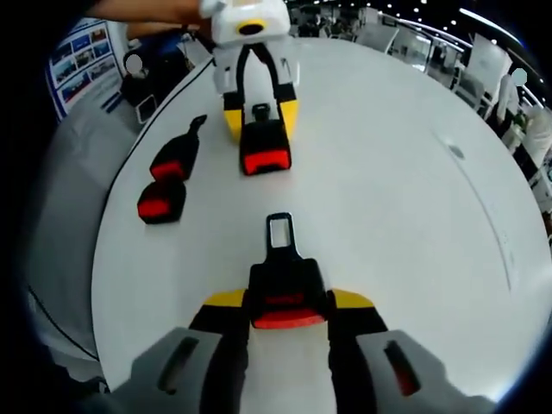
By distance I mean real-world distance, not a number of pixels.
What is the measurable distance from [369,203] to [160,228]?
0.711ft

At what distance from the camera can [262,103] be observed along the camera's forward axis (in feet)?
0.864

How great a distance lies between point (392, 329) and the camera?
0.103m

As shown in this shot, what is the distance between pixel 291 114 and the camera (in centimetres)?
18.4

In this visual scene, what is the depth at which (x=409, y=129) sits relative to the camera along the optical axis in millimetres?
226

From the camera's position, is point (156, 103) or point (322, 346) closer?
point (322, 346)

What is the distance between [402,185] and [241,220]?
175 millimetres

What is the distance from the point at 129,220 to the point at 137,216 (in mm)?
16

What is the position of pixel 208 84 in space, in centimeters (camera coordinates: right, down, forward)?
(-20.6, -35.0, 38.3)

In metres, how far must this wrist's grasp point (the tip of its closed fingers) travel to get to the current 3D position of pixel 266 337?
0.038

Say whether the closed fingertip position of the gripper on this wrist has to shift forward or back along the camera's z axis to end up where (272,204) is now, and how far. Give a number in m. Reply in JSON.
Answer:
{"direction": "forward", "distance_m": 0.043}

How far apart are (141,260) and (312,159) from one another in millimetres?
219

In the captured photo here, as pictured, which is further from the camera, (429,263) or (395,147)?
(395,147)

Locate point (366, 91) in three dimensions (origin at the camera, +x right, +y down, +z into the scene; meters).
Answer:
(0.179, -0.256, 0.297)

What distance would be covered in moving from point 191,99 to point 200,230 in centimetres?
36.9

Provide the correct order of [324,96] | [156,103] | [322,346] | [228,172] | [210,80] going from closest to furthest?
[322,346] → [228,172] → [324,96] → [210,80] → [156,103]

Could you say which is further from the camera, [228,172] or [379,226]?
[228,172]

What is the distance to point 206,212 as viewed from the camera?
0.170 metres

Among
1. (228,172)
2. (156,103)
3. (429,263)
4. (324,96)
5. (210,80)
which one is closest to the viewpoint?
(429,263)

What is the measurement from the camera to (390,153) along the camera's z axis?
0.196 m

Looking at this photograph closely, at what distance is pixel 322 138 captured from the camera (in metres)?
0.213

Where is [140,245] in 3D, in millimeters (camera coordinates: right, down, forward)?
(-160, 38, 156)

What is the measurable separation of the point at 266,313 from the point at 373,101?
37.3cm

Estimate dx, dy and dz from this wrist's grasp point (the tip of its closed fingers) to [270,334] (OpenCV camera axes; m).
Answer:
(-0.013, 0.029, -0.012)

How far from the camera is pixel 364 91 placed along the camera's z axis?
296mm

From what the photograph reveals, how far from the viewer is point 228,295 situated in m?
0.094

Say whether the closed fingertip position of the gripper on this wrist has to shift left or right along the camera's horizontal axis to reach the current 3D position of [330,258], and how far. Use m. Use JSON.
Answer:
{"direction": "right", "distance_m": 0.034}
